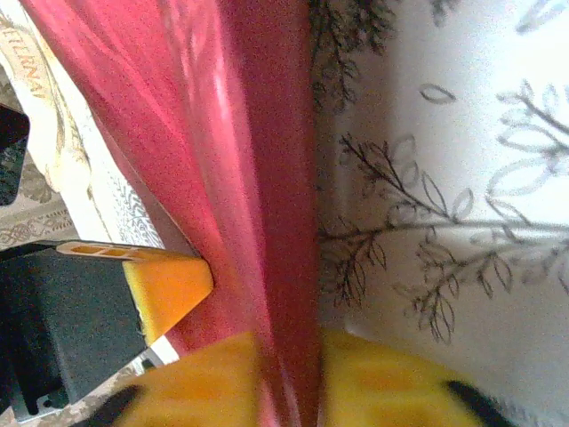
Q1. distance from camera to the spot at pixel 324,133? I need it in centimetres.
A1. Estimated at 7.6 centimetres.

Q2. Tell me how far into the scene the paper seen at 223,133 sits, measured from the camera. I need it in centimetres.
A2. The depth is 6.1 centimetres.

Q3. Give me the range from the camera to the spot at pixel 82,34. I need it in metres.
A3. That's 0.150 metres.

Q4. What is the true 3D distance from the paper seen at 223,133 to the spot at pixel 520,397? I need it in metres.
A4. Best guess: 0.072 metres.

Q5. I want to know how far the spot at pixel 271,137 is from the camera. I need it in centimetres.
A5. Maybe 6.1 centimetres.

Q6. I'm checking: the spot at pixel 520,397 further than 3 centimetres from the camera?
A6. Yes.

